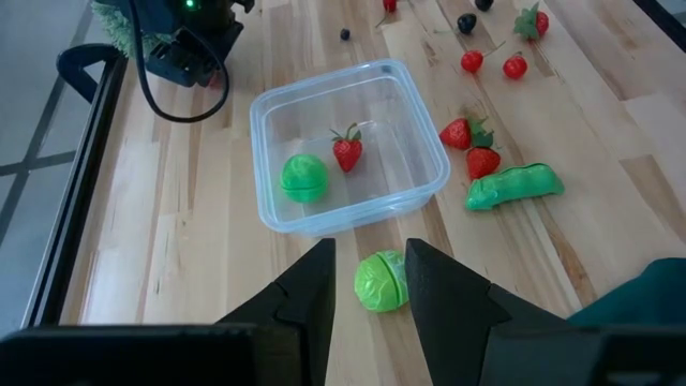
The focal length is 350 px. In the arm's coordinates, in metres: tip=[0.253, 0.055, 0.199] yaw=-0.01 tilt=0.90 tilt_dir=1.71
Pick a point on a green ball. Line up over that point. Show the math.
Green ball: pixel (379, 275)
Going straight down, the gripper lands at: (405, 349)
Error right in the image ≈ -0.016 m
Error up in the image ≈ 0.055 m
Image right, in the arm's axes = (cos(yaw), sin(yaw)) = (cos(-0.01), sin(-0.01)) = (1.000, -0.010)
Image up, in the arm's axes = (-sin(yaw), cos(yaw)) = (0.010, 1.000)
Move = error right × image right + error up × image up = -0.016 × (1.000, -0.010) + 0.055 × (0.010, 1.000) = (-0.015, 0.055) m
New position = tip + move = (0.253, 0.055) + (-0.015, 0.055) = (0.238, 0.110) m
Distance to move = √((-0.015)² + 0.055²) = 0.057 m
Lined up already (within 0.02 m)? 0.057 ≥ 0.02, so no
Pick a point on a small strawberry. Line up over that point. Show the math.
Small strawberry: pixel (348, 145)
Going straight down, the gripper lands at: (405, 349)
Error right in the image ≈ -0.041 m
Error up in the image ≈ 0.194 m
Image right, in the arm's axes = (cos(yaw), sin(yaw)) = (cos(-0.01), sin(-0.01)) = (1.000, -0.010)
Image up, in the arm's axes = (-sin(yaw), cos(yaw)) = (0.010, 1.000)
Move = error right × image right + error up × image up = -0.041 × (1.000, -0.010) + 0.194 × (0.010, 1.000) = (-0.039, 0.194) m
New position = tip + move = (0.253, 0.055) + (-0.039, 0.194) = (0.214, 0.249) m
Distance to move = √((-0.039)² + 0.194²) = 0.198 m
Lined up already (within 0.02 m)? 0.198 ≥ 0.02, so no
